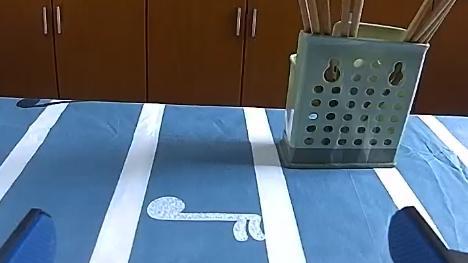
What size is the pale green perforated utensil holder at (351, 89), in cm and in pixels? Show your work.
Real span ≈ 15.6 cm
Opposite edges: (343, 167), (363, 24)
Apparent span = √((363 − 343)² + (167 − 24)²) = 144 px
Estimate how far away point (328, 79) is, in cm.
37.9
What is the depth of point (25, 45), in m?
1.51
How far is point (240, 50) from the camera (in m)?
1.57
